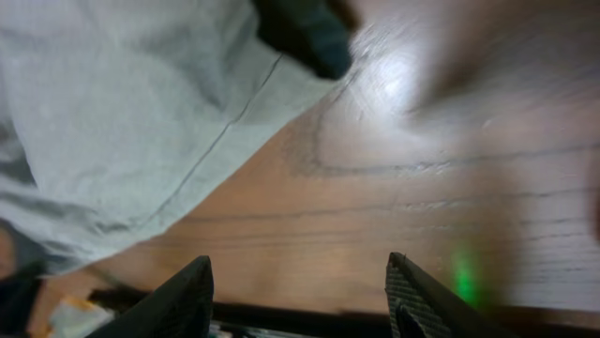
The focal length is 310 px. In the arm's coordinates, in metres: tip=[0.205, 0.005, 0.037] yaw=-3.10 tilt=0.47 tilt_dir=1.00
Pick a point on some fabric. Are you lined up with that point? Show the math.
Fabric: at (148, 93)
Going straight down, the gripper lands at: (331, 166)
Gap right in the image ≈ -0.075 m
Gap up in the image ≈ 0.025 m
Image right, in the arm's axes = (cos(yaw), sin(yaw)) = (cos(-3.10), sin(-3.10)) = (-0.999, -0.042)
Image up, in the arm's axes = (-sin(yaw), cos(yaw)) = (0.042, -0.999)
Move = gap right * image right + gap up * image up = -0.075 * (-0.999, -0.042) + 0.025 * (0.042, -0.999) = (0.076, -0.022) m
New position = tip + move = (0.205, 0.005) + (0.076, -0.022) = (0.281, -0.017) m
Distance to move = sqrt(0.076^2 + (-0.022)^2) = 0.079 m
Lined up (within 0.02 m)? 0.079 >= 0.02, so no
